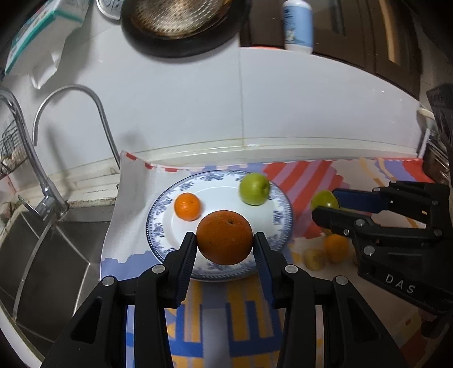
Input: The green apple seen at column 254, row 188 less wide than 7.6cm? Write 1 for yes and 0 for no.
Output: 1
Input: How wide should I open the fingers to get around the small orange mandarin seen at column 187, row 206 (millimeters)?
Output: 43mm.
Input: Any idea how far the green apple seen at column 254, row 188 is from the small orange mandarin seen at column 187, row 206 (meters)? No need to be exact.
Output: 0.10m.
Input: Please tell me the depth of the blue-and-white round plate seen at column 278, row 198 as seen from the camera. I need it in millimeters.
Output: 268mm.
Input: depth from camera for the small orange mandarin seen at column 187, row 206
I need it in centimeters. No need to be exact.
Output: 24cm.
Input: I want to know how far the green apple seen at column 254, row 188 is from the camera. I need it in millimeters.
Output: 249mm.
